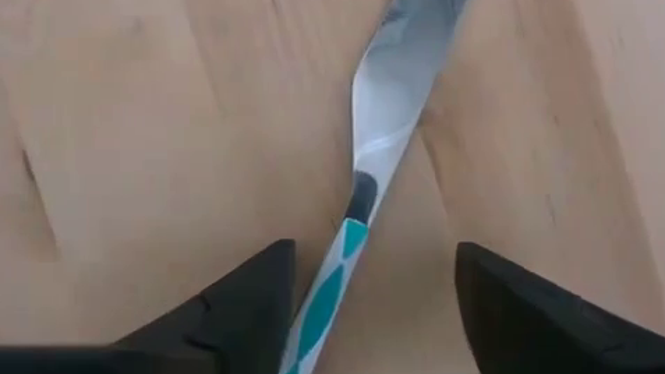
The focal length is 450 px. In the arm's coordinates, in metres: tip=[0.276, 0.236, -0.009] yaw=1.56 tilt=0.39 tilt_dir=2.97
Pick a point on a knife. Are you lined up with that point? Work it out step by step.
Knife: pixel (367, 191)
Going straight down, the gripper lands at: (384, 255)
Error right in the image ≈ -0.004 m
Error up in the image ≈ 0.015 m
Image right, in the arm's axes = (cos(yaw), sin(yaw)) = (cos(1.56), sin(1.56)) = (0.011, 1.000)
Image up, in the arm's axes = (-sin(yaw), cos(yaw)) = (-1.000, 0.011)
Move = error right * image right + error up * image up = -0.004 * (0.011, 1.000) + 0.015 * (-1.000, 0.011) = (-0.015, -0.004) m
New position = tip + move = (0.276, 0.236) + (-0.015, -0.004) = (0.261, 0.232) m
Distance to move = sqrt((-0.015)^2 + (-0.004)^2) = 0.016 m
Lined up (within 0.02 m)? 0.016 < 0.02, so yes
